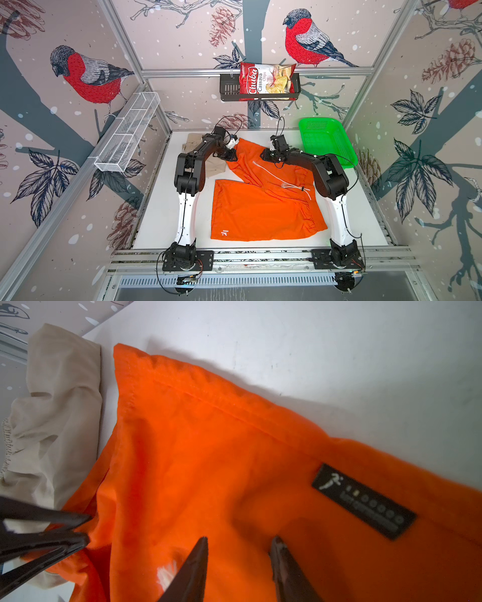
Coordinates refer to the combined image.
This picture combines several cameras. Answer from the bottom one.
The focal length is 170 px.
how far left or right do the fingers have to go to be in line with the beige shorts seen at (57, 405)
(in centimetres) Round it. left by 23 centimetres
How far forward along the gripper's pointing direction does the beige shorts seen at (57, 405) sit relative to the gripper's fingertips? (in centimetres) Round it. 16 centimetres
